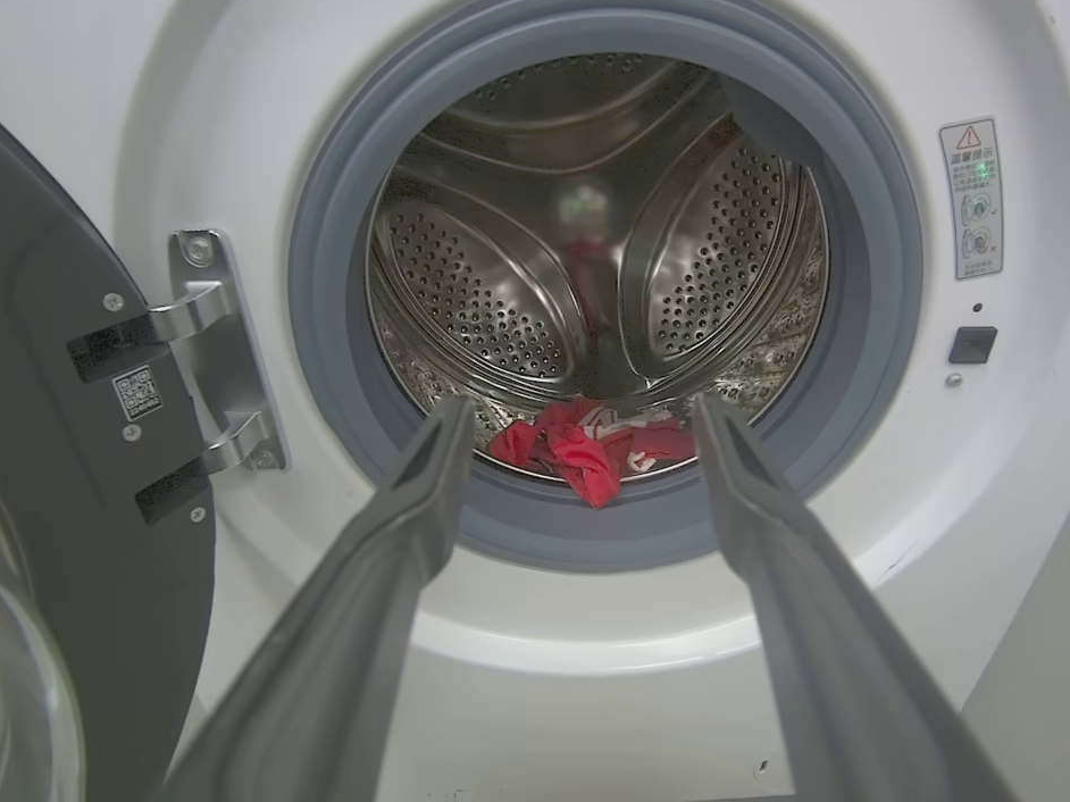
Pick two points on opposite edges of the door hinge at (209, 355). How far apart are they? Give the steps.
Actual size ≈ 12.1 cm
Opposite edges: (176, 232), (238, 463)
Size in pixels = √((238 − 176)² + (463 − 232)²) = 239 px
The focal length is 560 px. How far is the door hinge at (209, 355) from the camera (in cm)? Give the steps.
Depth = focal length × actual size ÷ size in pixels = 560 × 12.1 ÷ 239 = 28.4 cm
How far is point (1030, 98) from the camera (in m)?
0.250
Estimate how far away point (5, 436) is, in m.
0.197
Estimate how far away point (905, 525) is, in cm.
36.8
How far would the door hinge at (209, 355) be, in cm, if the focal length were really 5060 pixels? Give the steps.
Depth = focal length × actual size ÷ size in pixels = 5060 × 12.1 ÷ 239 = 256.2 cm
